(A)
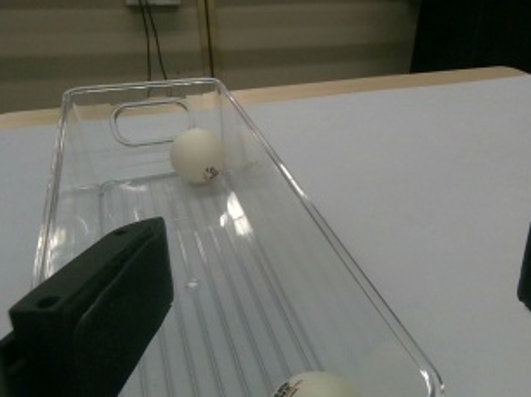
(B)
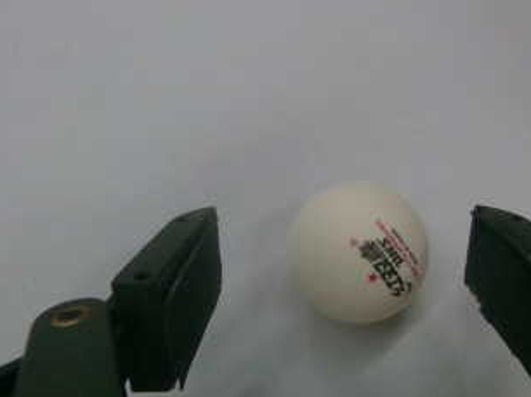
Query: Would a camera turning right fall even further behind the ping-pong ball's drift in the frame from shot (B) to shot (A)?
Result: Yes.
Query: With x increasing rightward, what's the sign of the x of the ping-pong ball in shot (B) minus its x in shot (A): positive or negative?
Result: Positive.
